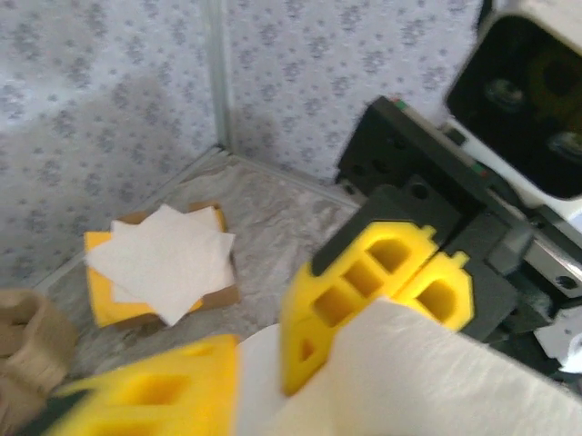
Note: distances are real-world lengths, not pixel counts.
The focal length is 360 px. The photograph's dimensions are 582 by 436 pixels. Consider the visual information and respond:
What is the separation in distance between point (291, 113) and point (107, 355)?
2.006 feet

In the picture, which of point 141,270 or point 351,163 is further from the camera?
point 141,270

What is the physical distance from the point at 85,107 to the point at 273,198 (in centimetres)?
40.2

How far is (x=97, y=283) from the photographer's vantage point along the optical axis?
0.560 m

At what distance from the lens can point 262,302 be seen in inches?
24.87

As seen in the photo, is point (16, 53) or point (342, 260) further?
point (16, 53)

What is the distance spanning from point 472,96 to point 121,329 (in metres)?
0.629

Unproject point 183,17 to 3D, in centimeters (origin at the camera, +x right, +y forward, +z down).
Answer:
(-22.6, 71.0, -40.4)

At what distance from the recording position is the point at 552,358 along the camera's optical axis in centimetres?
42.1

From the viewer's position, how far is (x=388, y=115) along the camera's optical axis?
0.389 feet

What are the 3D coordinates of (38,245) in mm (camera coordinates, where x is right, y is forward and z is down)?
(-455, 625, 48)

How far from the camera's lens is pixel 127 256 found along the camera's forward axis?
61.8 cm

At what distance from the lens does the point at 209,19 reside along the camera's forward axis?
0.754 metres

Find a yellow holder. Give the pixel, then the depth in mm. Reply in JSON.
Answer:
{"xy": [102, 301], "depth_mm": 534}

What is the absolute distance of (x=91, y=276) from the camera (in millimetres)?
570

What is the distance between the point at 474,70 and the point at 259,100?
2.682 ft

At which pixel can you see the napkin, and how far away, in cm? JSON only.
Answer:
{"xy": [427, 382], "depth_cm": 6.1}

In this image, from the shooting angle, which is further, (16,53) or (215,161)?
(215,161)

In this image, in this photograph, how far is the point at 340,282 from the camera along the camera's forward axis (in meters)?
0.104
